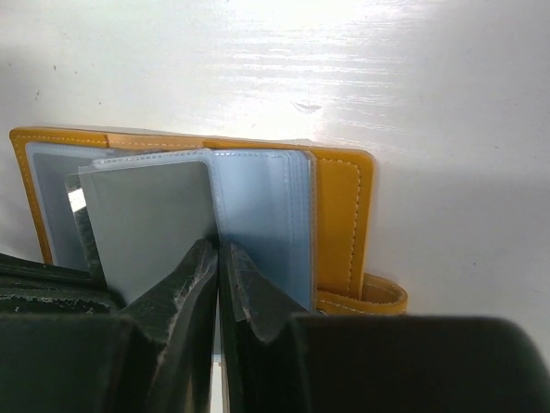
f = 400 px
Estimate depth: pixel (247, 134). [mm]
About 137 millimetres
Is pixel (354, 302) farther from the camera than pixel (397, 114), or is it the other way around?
Pixel (354, 302)
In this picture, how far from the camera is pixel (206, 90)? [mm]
About 136 millimetres
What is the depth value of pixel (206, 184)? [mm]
About 141 millimetres
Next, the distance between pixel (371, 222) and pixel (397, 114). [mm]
About 35 millimetres
